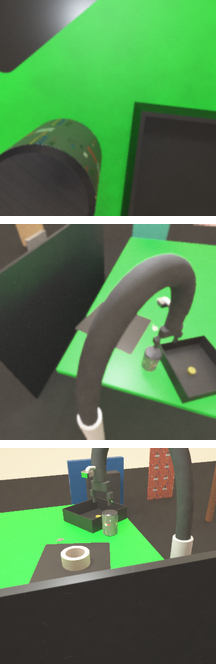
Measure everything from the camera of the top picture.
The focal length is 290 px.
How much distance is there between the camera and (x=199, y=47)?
0.27 m

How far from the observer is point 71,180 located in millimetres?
176

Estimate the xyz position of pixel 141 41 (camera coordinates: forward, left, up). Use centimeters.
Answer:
(27.3, -3.1, 6.2)

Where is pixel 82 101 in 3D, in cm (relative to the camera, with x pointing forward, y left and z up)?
(28.1, 2.5, 0.6)

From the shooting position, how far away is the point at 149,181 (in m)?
0.29

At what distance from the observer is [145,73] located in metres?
0.28

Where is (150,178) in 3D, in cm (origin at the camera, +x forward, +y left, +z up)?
(28.6, -4.2, -6.9)

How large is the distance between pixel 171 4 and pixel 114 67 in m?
0.08

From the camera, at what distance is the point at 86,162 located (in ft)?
0.63

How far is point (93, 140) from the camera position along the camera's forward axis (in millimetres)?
257

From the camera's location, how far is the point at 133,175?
215 millimetres

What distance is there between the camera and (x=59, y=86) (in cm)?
28.0

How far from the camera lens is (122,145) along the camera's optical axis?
0.28 m
